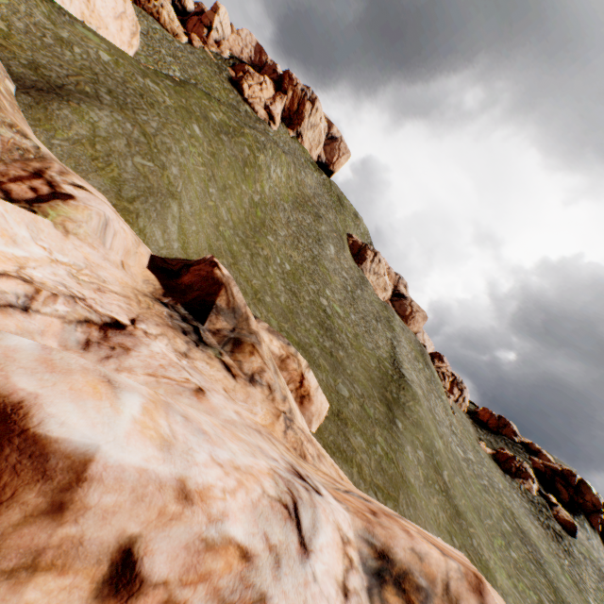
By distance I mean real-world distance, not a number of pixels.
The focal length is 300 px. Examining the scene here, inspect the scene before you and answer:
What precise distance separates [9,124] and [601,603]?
60781 mm

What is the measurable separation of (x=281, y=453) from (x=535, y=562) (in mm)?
36266

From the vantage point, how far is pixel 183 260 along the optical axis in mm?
15719

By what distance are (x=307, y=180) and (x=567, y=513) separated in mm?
68333

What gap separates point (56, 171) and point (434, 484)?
93.1ft

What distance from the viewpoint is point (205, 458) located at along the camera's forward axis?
10.1 feet

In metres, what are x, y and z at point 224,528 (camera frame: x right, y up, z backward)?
(-0.68, -1.98, -2.65)

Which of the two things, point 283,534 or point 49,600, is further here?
point 283,534

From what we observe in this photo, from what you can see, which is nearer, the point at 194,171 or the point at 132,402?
the point at 132,402

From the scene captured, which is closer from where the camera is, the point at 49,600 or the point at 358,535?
the point at 49,600

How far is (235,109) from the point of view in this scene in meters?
55.5

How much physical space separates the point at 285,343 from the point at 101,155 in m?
12.5

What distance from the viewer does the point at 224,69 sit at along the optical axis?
60656 millimetres

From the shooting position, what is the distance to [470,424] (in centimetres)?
5553

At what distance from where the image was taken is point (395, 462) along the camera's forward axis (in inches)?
781

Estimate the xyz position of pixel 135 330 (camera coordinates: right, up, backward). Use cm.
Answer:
(-438, -76, -795)

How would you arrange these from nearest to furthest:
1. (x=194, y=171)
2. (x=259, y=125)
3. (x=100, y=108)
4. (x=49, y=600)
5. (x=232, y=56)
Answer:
(x=49, y=600) → (x=100, y=108) → (x=194, y=171) → (x=259, y=125) → (x=232, y=56)

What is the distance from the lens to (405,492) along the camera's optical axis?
59.8 ft

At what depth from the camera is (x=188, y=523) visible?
7.80 ft

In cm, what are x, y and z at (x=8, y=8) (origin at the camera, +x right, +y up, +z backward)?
(-1461, 1456, -1501)

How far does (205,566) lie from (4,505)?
1477 mm

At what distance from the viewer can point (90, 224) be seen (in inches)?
381

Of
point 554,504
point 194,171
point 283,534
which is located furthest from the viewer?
point 554,504
